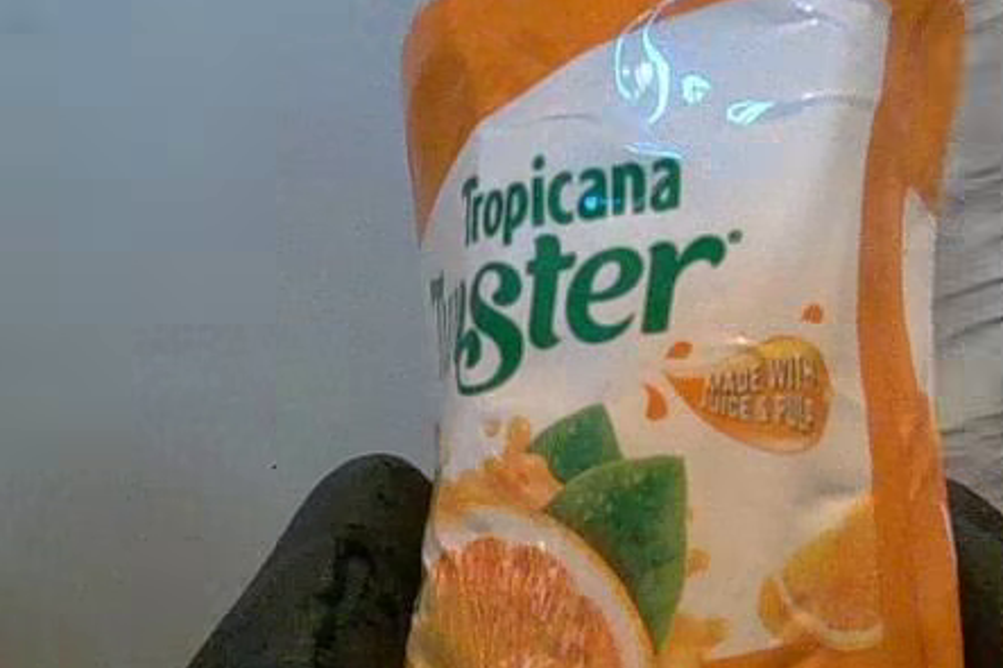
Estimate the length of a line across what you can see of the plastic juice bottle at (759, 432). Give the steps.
Actual size: about 3.8 cm
Edge pixels: (440, 432), (933, 432)
Apparent size = 933 - 440 = 493 px
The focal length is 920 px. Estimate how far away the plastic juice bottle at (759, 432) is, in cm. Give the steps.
Depth = focal length * actual size / apparent size = 920 * 3.8 / 493 = 7.1 cm
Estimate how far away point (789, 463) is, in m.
0.065
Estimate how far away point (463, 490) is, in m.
0.071
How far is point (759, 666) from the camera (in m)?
0.063
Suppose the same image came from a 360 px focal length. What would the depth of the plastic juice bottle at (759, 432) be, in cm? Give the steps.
Depth = focal length * actual size / apparent size = 360 * 3.8 / 493 = 2.8 cm
